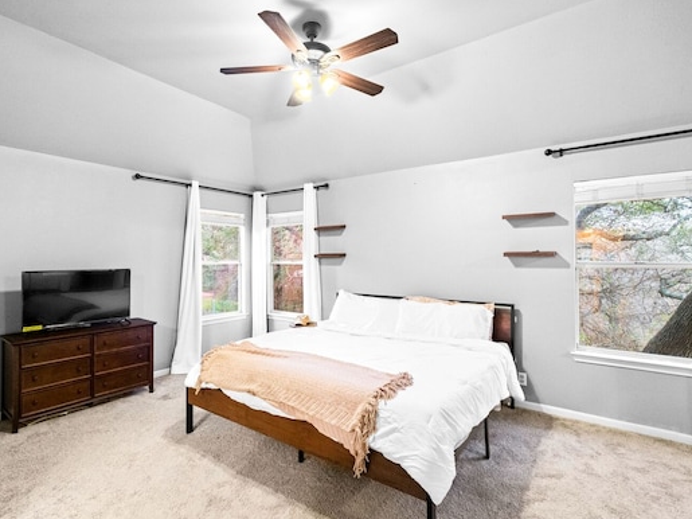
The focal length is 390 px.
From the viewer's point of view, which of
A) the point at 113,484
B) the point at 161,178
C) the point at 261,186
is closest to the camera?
the point at 113,484

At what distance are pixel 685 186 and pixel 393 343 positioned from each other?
254cm

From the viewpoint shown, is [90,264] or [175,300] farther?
[175,300]

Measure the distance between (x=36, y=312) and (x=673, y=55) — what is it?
16.9 feet

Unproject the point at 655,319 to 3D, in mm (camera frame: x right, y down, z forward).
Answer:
(2519, 496, 3394)

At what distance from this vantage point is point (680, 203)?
3306mm

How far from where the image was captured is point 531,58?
10.0 feet

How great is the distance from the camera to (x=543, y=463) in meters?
2.70

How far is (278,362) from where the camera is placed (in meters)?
2.61

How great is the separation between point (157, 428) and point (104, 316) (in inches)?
52.0

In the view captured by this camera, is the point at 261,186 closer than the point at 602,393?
No

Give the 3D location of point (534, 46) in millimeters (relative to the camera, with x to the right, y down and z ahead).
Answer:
(1351, -1544, 2990)

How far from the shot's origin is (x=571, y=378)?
3489 millimetres

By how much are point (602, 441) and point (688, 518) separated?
864 millimetres

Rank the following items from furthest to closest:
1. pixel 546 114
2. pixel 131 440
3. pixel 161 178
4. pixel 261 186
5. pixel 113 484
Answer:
pixel 261 186 > pixel 161 178 > pixel 546 114 > pixel 131 440 > pixel 113 484

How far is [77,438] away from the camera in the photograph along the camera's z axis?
2787 mm

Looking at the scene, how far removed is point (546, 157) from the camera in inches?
141

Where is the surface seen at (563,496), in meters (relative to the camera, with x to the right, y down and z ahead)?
(1.25, 1.37, 2.32)

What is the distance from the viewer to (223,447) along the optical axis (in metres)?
2.76

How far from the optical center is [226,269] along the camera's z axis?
17.7 feet

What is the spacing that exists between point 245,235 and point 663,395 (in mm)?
4728

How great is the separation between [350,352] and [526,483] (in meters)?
1.37

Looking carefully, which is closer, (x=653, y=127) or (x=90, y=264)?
(x=653, y=127)
